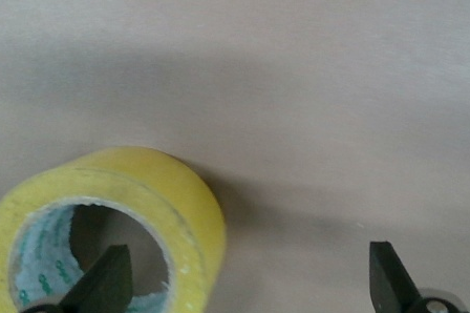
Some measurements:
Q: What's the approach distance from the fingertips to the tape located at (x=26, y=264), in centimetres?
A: It's 3.3 centimetres.
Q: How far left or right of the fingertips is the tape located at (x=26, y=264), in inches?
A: Probably 4.4 inches to the left.
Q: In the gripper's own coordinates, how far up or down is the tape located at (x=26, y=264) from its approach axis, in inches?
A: It's 0.9 inches down.
